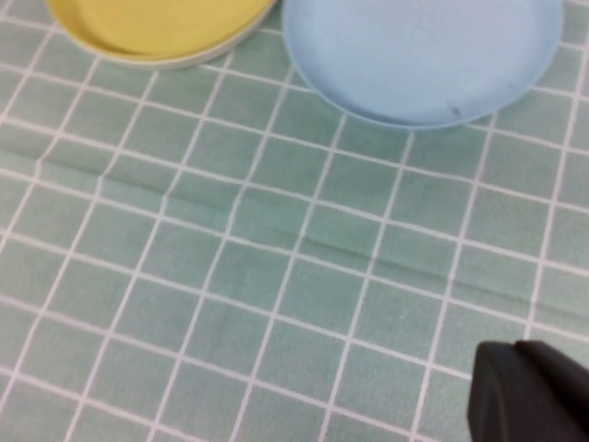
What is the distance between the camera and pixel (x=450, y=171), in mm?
approx. 368 mm
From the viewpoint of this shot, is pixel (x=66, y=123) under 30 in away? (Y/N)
Y
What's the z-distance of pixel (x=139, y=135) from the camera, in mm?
approx. 395 mm
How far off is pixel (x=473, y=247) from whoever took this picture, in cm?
approx. 34.9 cm
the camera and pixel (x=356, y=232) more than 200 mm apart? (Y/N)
Y
